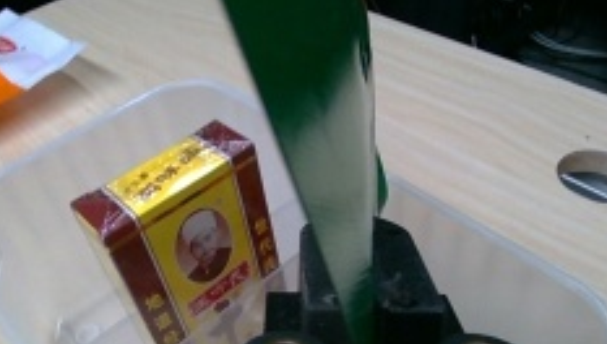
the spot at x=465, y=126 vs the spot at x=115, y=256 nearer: The spot at x=115, y=256
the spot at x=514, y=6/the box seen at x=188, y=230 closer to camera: The box seen at x=188, y=230
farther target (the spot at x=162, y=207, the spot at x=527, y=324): The spot at x=527, y=324
